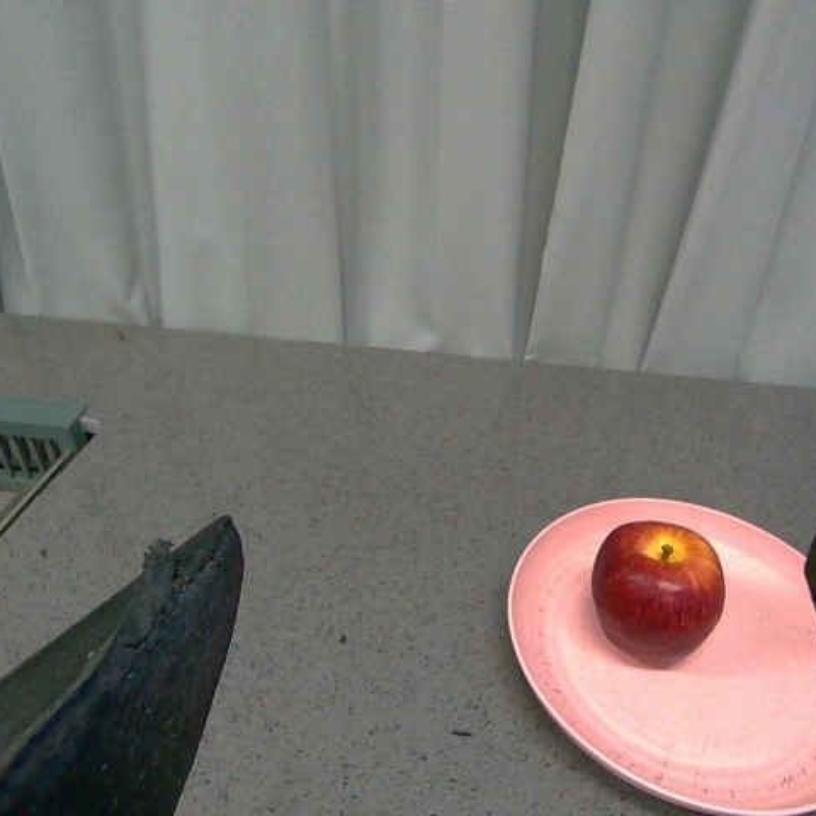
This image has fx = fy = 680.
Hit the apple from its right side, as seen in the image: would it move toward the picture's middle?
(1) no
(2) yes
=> 2
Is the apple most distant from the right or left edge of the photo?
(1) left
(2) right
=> 1
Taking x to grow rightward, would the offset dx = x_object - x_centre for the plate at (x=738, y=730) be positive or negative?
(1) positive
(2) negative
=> 1
